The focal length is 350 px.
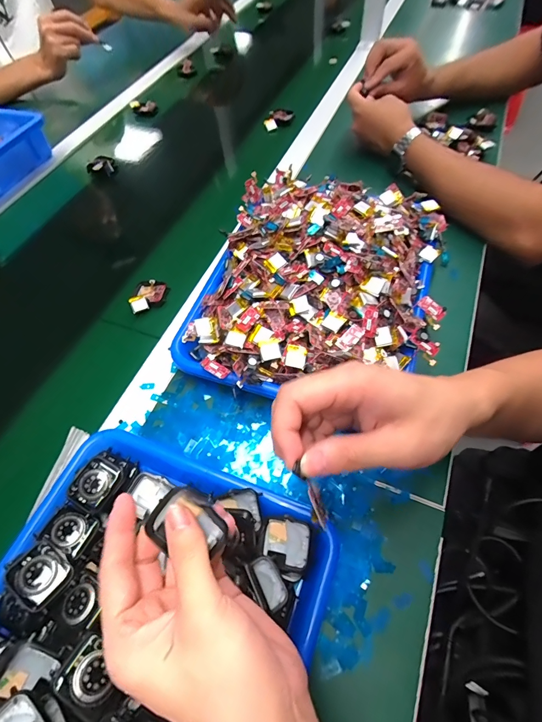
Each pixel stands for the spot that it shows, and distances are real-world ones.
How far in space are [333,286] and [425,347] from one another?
0.109m

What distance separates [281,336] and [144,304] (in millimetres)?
199

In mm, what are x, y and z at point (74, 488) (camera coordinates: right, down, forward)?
(-169, 110, 304)

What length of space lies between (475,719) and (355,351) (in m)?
0.348

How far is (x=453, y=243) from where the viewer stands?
0.464m

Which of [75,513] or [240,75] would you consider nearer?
[75,513]

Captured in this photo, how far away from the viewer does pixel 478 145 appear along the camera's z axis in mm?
577

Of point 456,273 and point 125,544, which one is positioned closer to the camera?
point 125,544

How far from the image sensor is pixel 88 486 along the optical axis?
0.304 meters

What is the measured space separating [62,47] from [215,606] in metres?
1.006

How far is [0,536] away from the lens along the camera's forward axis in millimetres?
358

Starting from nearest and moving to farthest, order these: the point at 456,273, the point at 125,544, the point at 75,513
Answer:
1. the point at 125,544
2. the point at 75,513
3. the point at 456,273

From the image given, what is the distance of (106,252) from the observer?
119.0 cm

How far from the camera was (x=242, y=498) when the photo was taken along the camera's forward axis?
30.0 cm

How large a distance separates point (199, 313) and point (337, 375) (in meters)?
0.236

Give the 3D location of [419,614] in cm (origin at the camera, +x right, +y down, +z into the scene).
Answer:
(11.8, 20.1, 27.9)

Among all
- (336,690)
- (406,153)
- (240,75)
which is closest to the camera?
(336,690)

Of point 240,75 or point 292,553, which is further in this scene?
point 240,75

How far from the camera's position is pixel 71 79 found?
3.565 feet

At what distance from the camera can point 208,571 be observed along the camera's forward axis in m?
0.190

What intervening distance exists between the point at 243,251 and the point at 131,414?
0.724ft

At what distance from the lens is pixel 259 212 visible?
43.2 cm

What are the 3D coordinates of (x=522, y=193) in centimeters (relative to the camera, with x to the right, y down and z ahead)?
(29.2, -19.5, 41.1)
